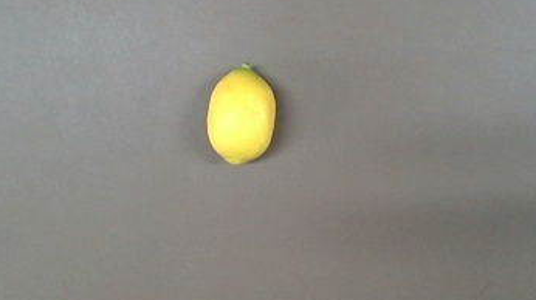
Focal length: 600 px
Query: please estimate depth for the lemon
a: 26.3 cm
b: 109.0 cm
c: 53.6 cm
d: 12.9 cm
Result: c
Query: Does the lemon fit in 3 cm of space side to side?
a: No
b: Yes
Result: a
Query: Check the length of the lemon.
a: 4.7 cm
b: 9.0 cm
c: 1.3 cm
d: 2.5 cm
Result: b
